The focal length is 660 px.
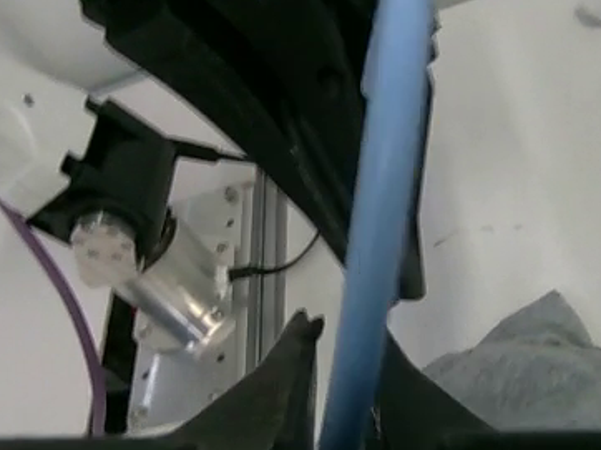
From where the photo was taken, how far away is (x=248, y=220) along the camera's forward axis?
518 millimetres

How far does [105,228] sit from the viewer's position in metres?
0.368

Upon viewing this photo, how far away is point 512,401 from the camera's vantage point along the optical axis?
0.291m

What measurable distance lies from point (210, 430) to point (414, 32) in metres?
0.058

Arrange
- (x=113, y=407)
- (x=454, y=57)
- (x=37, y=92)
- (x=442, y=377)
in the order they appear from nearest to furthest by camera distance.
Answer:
1. (x=442, y=377)
2. (x=37, y=92)
3. (x=113, y=407)
4. (x=454, y=57)

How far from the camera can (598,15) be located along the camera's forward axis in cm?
49.0

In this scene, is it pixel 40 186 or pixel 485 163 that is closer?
pixel 40 186

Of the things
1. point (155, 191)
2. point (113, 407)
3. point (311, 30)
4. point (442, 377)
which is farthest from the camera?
point (113, 407)

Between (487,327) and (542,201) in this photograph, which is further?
(542,201)

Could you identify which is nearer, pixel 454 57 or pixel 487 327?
pixel 487 327

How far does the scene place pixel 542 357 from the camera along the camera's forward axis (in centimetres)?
29.7

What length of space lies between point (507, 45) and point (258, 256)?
0.884 ft

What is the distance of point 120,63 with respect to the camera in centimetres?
76.7

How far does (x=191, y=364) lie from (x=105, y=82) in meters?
0.452

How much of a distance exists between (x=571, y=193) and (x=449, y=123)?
121 mm

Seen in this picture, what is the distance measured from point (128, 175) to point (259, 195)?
0.169 meters

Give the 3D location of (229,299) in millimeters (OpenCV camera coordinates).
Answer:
(-50, 53, 471)

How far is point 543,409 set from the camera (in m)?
0.278

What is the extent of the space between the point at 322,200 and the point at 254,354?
27.2 centimetres

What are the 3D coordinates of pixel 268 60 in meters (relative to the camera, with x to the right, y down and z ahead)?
(-0.008, -0.043, 0.171)

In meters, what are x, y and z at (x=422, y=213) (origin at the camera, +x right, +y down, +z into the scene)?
(0.088, -0.008, 0.466)

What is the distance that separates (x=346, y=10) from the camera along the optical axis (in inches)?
6.79

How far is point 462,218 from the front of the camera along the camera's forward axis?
0.449 meters
